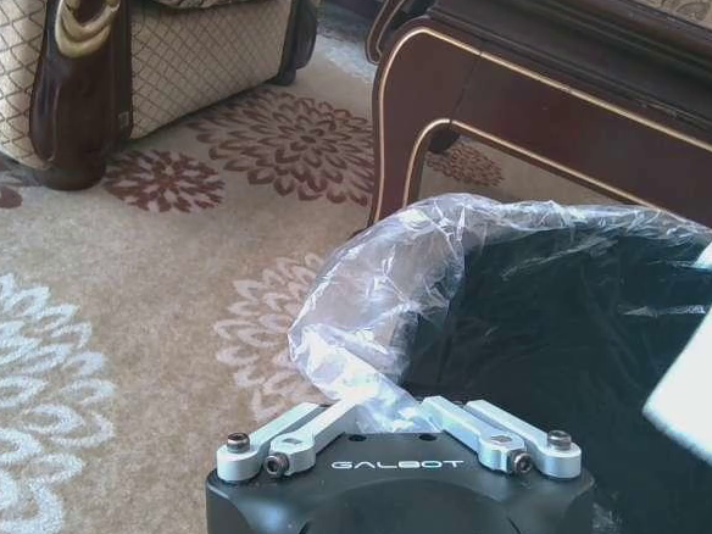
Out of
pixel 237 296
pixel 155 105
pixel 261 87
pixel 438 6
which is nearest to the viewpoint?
pixel 438 6

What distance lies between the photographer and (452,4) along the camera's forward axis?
58.7 centimetres

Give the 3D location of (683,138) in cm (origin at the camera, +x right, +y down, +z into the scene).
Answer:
(39.6, -15.6, 58.1)

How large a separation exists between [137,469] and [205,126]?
2.727 feet

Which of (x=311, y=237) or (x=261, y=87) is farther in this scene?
(x=261, y=87)

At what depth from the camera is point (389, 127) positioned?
696mm

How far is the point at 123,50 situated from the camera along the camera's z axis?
0.760 meters

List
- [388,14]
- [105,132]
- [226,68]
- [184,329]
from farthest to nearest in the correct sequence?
1. [388,14]
2. [226,68]
3. [105,132]
4. [184,329]

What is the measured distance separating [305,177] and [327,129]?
289 millimetres

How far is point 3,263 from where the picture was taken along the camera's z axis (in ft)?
2.121

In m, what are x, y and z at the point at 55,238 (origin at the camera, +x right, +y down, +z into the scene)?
(-0.447, -0.042, 0.711)

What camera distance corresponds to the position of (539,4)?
540 millimetres

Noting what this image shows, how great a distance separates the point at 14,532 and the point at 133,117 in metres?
0.679

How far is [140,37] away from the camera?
0.794 meters

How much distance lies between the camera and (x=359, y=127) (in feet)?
4.530

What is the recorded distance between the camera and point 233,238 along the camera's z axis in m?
0.835

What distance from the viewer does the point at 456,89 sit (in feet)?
2.095

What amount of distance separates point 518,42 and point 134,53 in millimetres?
604

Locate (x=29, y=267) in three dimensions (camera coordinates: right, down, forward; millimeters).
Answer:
(-448, 1, 654)

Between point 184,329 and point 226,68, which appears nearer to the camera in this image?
point 184,329

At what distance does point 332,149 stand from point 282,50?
0.344 m

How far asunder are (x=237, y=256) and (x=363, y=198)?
37.4 centimetres

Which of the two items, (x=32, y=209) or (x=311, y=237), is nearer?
(x=32, y=209)
